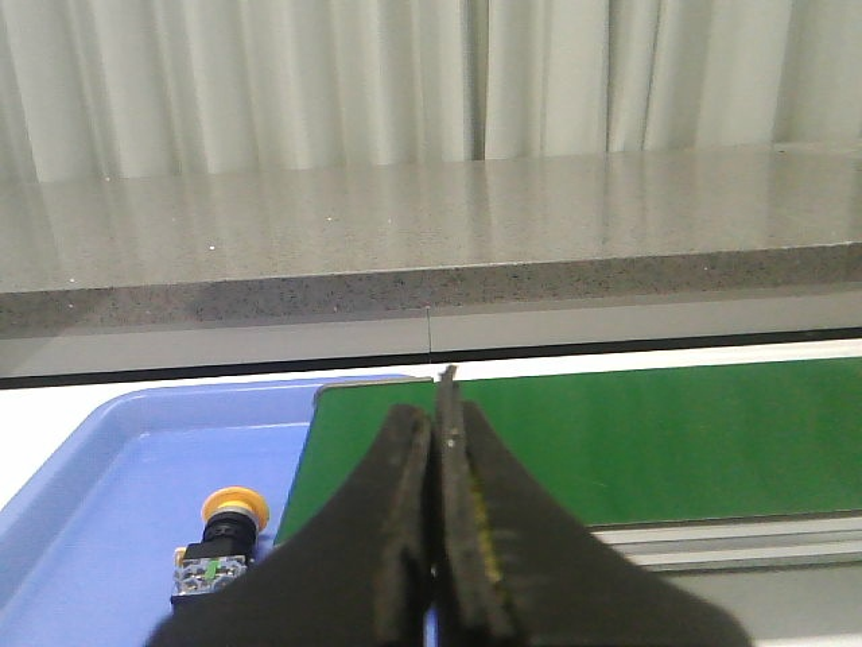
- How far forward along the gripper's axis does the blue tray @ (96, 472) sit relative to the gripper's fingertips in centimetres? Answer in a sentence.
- The blue tray @ (96, 472) is 30.2 cm ahead.
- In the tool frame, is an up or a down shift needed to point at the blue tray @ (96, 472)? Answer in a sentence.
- You'd move down.
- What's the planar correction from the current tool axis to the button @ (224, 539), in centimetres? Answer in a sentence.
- The gripper should go 10.9 cm left and 17.7 cm down.
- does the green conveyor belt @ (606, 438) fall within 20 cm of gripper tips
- Nope.
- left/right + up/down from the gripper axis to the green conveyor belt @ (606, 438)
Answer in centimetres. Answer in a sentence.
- Shift 10.1 cm right and 13.2 cm down.
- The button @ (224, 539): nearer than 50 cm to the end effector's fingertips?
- Yep.
